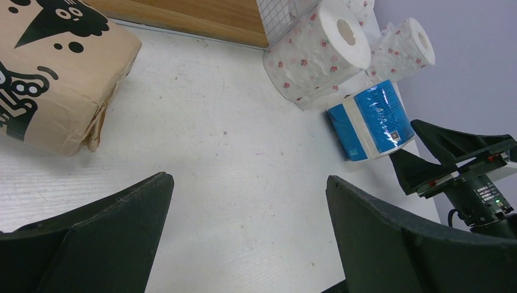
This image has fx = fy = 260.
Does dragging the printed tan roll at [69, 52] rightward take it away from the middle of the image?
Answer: No
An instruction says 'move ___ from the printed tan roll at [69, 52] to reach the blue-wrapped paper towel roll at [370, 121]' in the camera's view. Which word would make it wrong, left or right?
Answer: Left
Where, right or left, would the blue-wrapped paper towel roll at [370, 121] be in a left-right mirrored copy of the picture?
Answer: Left
